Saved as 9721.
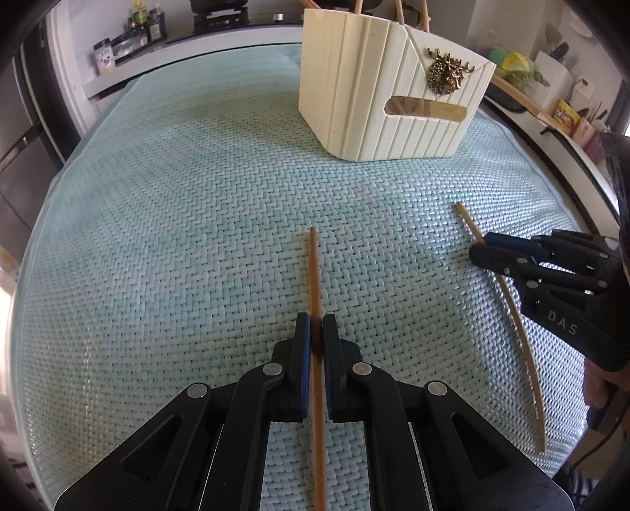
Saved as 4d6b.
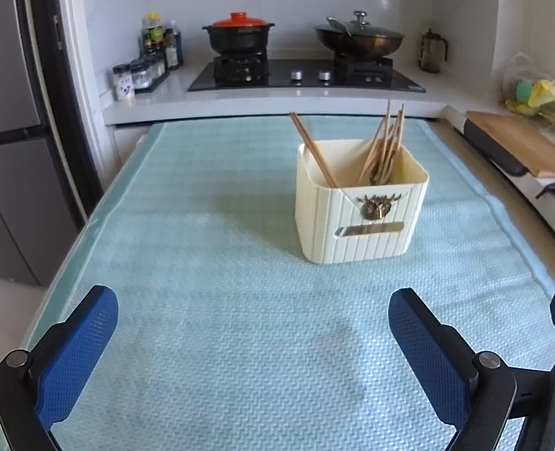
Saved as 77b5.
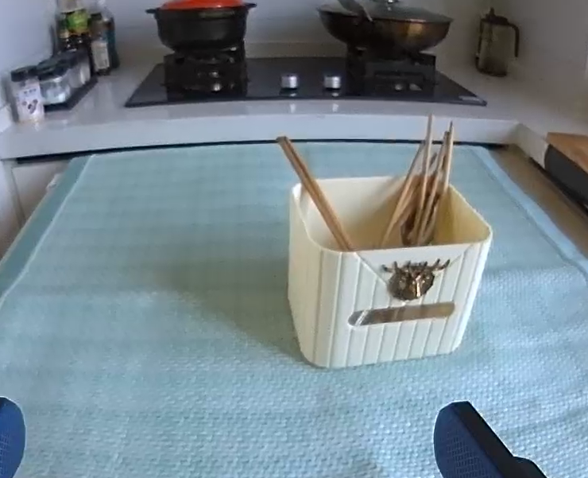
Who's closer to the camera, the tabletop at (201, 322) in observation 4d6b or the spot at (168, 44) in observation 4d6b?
The tabletop at (201, 322) in observation 4d6b
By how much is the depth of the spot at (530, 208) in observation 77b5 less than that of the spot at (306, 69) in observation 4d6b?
37.9 centimeters
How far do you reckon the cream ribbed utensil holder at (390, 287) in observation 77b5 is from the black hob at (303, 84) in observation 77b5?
75.3 centimeters
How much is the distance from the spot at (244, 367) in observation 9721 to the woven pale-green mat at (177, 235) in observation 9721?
10.0 centimeters
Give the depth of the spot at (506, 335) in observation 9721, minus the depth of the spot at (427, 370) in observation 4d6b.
4.2 centimeters
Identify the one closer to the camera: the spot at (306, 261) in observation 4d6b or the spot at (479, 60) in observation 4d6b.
The spot at (306, 261) in observation 4d6b
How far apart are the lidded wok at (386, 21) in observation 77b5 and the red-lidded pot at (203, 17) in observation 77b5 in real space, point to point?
38.9 centimeters
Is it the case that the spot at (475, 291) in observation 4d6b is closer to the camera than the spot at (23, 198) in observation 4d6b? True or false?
True
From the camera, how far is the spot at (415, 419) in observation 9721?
6.4 centimeters
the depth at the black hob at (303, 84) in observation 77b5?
104.2 centimeters
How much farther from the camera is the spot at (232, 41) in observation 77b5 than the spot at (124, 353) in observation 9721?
95.4 centimeters
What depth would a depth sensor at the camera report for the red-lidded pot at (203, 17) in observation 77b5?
97.7 centimeters
